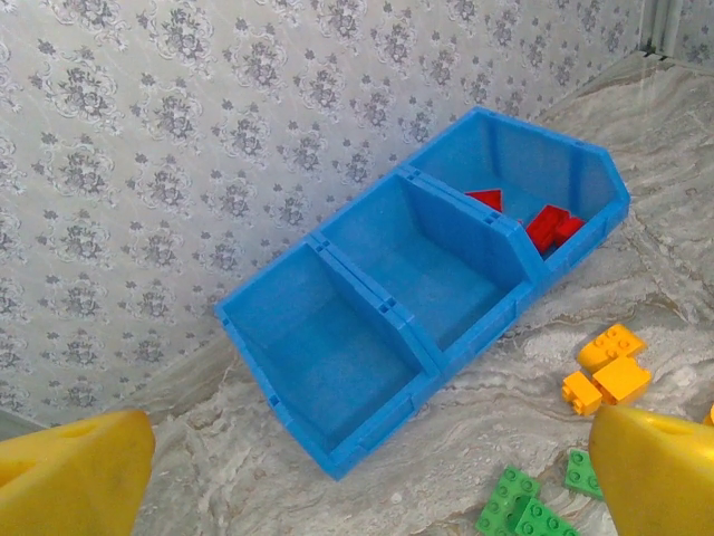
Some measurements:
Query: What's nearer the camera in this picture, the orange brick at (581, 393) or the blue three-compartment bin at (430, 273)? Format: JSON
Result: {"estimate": "orange brick"}
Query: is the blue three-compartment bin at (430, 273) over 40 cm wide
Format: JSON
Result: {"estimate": false}
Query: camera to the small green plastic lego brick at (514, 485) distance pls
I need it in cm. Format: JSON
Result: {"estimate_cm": 39.6}
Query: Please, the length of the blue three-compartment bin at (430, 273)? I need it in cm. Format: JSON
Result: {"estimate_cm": 45.9}
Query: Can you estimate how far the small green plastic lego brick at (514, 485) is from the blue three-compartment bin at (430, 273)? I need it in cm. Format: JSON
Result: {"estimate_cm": 28.7}
